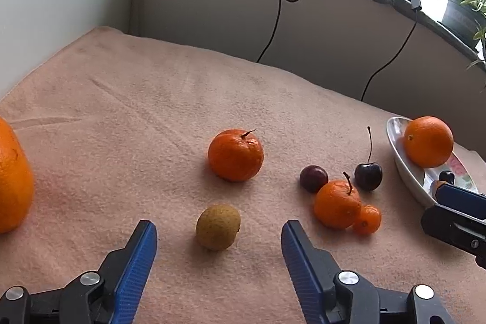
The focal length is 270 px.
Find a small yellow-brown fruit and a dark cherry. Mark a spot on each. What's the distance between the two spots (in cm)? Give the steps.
Small yellow-brown fruit: pixel (218, 224), depth: about 14.6 cm
Dark cherry: pixel (313, 176), depth: about 20.6 cm
Offset in the image plane: about 7.8 cm
Depth offset = 20.6 - 14.6 = 6.0 cm
Distance = sqrt(offset in the image plane^2 + depth offset^2) = sqrt(7.8^2 + 6.0^2) = 9.8 cm
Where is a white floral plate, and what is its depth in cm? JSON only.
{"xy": [417, 186], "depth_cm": 20.9}
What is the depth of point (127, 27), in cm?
47.0
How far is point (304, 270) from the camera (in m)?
0.086
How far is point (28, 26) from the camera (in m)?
0.194
